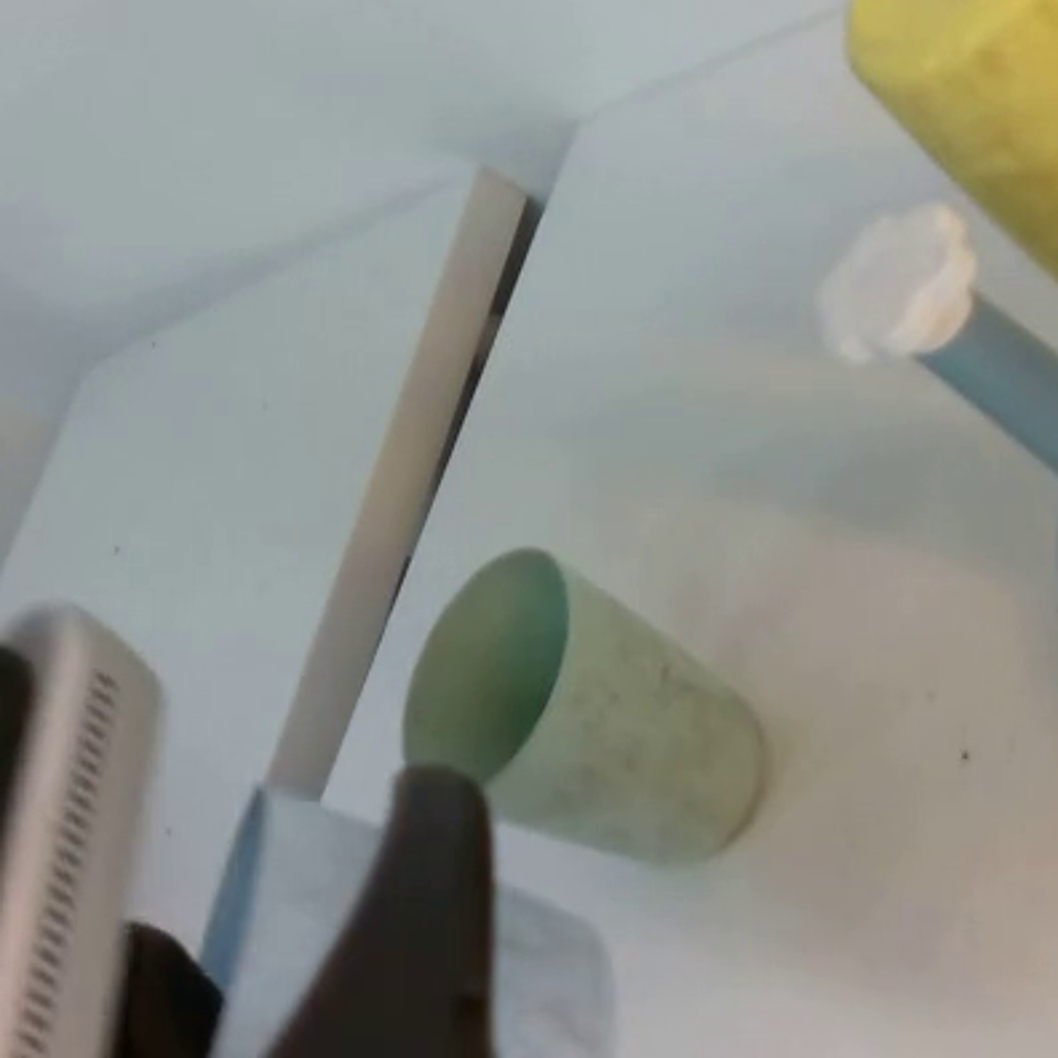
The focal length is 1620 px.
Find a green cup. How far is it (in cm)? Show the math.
Pixel: (599, 736)
Edge pixels: (434, 633), (749, 814)
Size in pixels = sqrt((749 - 434)^2 + (814 - 633)^2) = 363 px
Real size ≈ 9.2 cm
Distance = focal length * real size / size in pixels = 1620 * 9.2 / 363 = 41.1 cm
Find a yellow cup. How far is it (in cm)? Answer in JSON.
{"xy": [1021, 22], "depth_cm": 29.7}
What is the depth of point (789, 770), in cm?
41.9
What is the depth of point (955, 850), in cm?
38.2
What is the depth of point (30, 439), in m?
1.093
